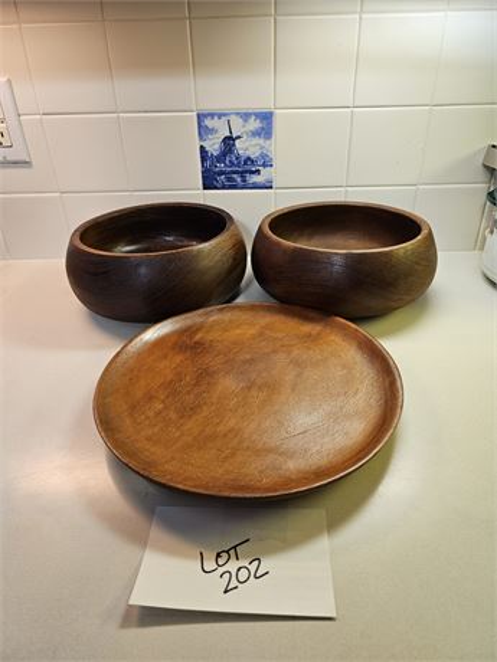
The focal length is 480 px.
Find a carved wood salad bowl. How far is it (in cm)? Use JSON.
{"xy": [345, 256], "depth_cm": 53.9}
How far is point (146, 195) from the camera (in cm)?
74.5
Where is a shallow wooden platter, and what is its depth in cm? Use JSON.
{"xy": [249, 399], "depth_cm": 47.9}
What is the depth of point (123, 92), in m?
0.666
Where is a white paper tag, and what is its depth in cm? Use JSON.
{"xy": [238, 561], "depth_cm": 37.0}
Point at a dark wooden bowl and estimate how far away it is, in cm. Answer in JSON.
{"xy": [156, 261], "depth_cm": 54.1}
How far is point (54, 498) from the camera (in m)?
0.413
